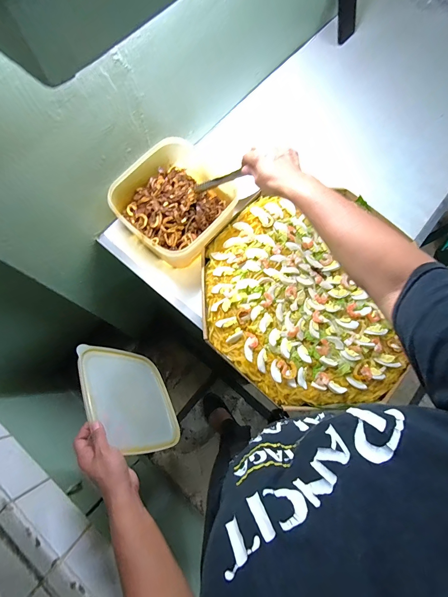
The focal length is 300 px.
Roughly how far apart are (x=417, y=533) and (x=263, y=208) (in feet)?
1.870

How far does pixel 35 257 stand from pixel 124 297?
2.169ft

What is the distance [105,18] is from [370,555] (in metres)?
0.663

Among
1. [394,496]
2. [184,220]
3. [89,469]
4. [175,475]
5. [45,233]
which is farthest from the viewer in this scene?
[175,475]

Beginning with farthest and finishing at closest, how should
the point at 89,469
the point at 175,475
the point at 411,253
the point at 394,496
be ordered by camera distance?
1. the point at 175,475
2. the point at 89,469
3. the point at 411,253
4. the point at 394,496

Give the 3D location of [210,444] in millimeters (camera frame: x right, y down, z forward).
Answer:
(-57, 601, 1215)

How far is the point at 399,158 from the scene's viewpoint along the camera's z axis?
84.1cm

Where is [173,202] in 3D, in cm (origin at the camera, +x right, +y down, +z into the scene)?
(-10.7, -20.4, 63.2)

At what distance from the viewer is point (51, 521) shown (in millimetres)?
467

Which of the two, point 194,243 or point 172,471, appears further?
point 172,471

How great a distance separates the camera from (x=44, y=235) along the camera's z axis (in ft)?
1.760

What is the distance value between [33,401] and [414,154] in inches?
49.66

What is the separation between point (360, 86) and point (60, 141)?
0.857 metres

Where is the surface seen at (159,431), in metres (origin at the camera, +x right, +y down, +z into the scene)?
(-0.128, 0.261, 0.582)

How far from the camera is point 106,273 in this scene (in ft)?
3.815

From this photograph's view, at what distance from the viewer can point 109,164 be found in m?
0.543

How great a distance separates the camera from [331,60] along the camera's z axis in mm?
860

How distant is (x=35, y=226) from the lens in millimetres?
510

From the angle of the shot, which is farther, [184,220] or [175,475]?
[175,475]

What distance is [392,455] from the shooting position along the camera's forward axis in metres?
0.221

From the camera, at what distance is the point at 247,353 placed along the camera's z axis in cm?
56.0

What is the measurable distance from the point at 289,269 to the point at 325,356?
18.3cm

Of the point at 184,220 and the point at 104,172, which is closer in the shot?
the point at 104,172
